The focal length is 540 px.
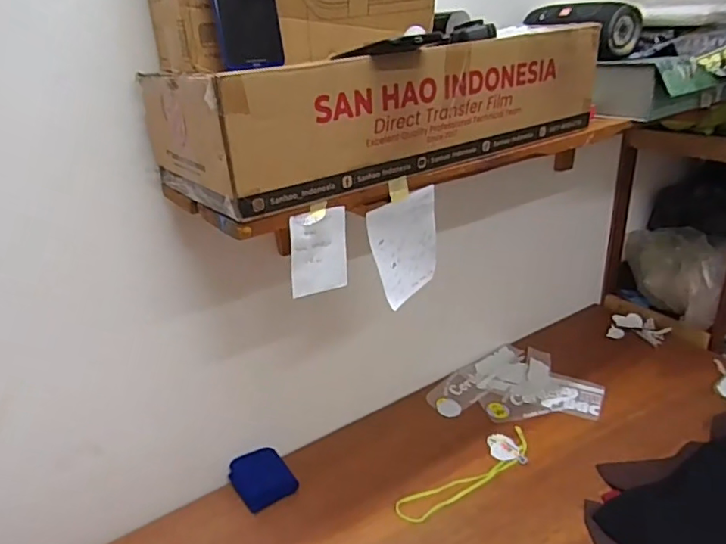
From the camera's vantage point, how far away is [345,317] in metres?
1.201

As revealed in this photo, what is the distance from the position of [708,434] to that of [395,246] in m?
0.883

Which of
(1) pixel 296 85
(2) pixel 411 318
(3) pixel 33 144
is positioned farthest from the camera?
(2) pixel 411 318

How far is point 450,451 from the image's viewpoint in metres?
1.175

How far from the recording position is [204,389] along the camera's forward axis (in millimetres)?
1079

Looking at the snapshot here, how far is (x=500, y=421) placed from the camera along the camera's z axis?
1268 mm

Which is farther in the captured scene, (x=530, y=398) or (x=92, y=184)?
(x=530, y=398)

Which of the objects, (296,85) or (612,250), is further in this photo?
(612,250)

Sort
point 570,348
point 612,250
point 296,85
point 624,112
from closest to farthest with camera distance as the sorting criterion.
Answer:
point 296,85
point 624,112
point 570,348
point 612,250

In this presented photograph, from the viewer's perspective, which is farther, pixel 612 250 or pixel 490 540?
pixel 612 250

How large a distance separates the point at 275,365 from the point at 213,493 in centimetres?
29.0

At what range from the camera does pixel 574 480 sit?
42.75 inches

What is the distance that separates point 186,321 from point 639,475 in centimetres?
93.9

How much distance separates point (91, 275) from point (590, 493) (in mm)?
998

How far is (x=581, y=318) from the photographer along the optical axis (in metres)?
1.637

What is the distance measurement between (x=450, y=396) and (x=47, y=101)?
105.3 cm

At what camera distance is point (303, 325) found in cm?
117.0

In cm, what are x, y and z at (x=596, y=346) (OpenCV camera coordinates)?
(62.4, 20.2, 150.5)

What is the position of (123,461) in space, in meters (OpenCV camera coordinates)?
(-0.449, 0.357, 0.989)

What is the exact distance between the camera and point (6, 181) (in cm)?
78.8

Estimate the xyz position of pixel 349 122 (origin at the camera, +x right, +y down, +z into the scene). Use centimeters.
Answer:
(-1.7, -17.6, 64.4)

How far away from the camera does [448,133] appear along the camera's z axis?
74.1 centimetres

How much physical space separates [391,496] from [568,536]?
31.9cm
